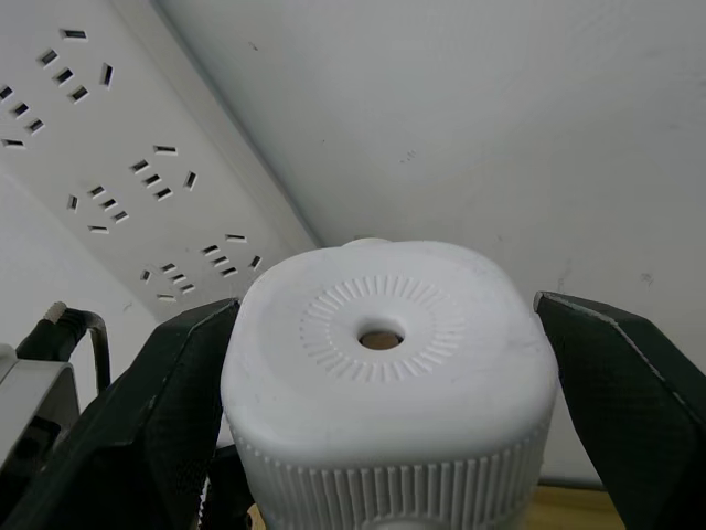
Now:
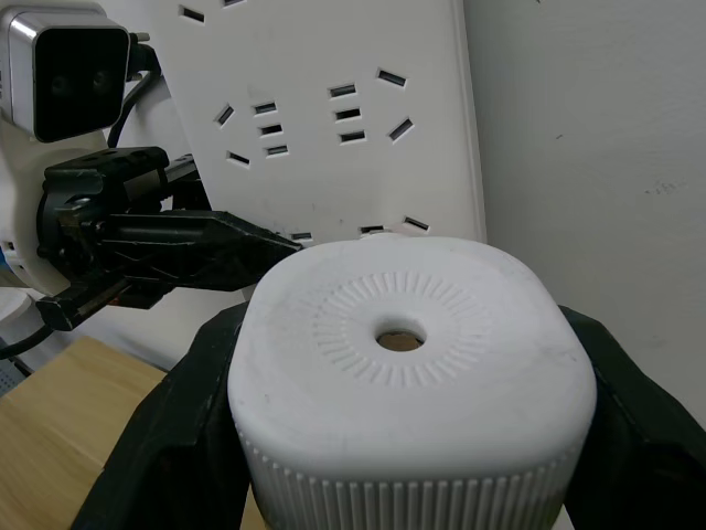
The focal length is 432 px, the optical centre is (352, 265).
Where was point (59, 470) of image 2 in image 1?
out of view
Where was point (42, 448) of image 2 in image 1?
out of view
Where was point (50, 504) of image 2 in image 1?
out of view
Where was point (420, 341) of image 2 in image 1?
on the gripper
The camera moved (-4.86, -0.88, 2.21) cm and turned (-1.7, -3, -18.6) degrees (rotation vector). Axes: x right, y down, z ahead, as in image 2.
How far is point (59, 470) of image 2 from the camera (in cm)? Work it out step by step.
Same point in image 1: out of view, so can't triangulate
Estimated depth ≈ 37.0 cm
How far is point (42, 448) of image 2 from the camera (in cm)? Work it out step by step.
Same point in image 1: out of view, so can't triangulate
Estimated depth ≈ 39.5 cm
